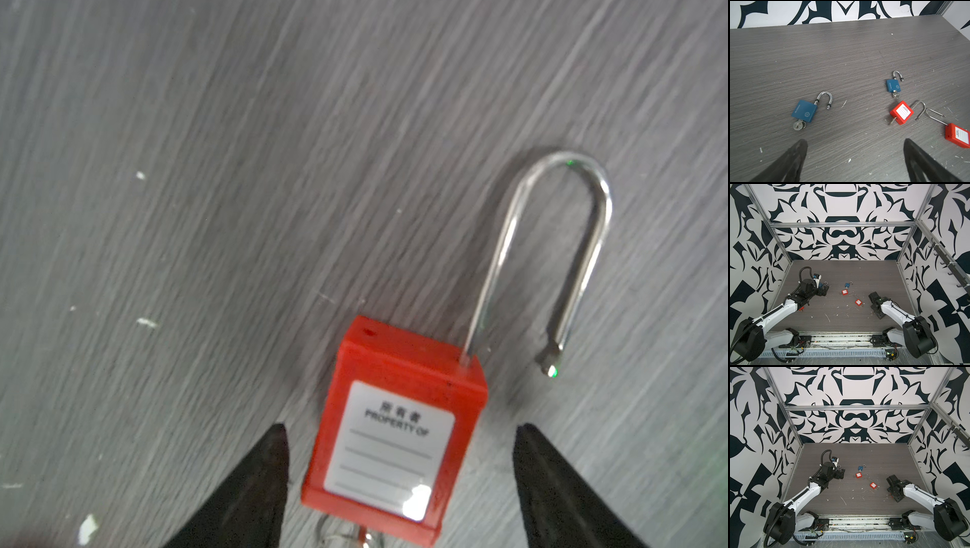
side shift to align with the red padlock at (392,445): 2 mm to the left.
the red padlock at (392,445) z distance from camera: 88 mm.
